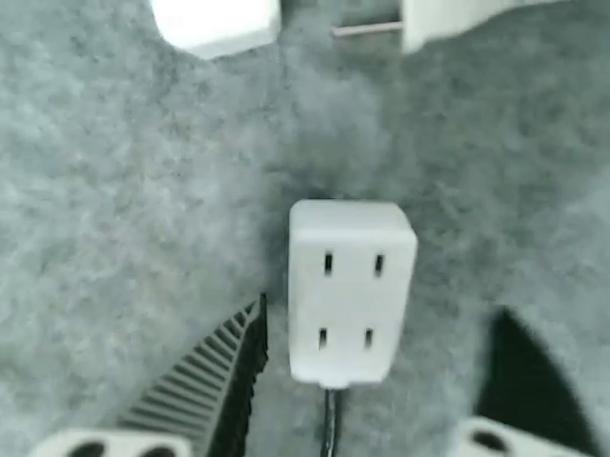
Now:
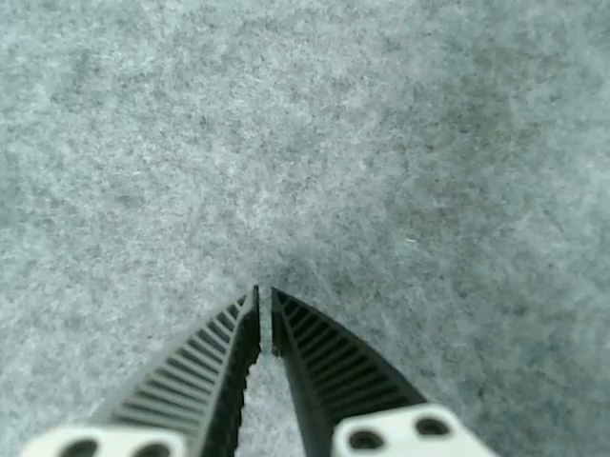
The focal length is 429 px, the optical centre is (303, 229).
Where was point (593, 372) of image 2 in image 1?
[176, 234]
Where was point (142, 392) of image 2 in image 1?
on the gripper
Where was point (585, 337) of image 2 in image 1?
[159, 196]
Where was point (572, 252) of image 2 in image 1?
[121, 91]
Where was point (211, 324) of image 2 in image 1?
on the gripper
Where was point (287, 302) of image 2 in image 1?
on the gripper
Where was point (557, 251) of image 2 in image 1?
[100, 91]
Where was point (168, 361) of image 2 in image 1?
on the gripper
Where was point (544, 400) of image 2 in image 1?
[123, 266]
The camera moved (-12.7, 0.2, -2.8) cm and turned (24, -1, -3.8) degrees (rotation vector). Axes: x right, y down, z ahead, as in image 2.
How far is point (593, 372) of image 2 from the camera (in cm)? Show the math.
In image 1: (176, 234)
Lens distortion: small
Corrected for the turn = (176, 234) rotated by (-24, 1, 3.8) degrees = (166, 416)
Parallax in x = 166 − 593 = -427 px
Pixels from centre = 166 − 303 = -137 px
Depth = (focal length × move right − pixels from centre × move ahead) ÷ parallax = (429 × (-12.7) − (-137) × (-2.8)) ÷ (-427) = (-5448.3 − 383.6) ÷ (-427) = -5831.9 ÷ (-427) = 13.7 cm
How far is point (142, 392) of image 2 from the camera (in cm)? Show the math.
In image 1: it moves with the camera, so can't triangulate
Depth by eye ≈ 8.2 cm
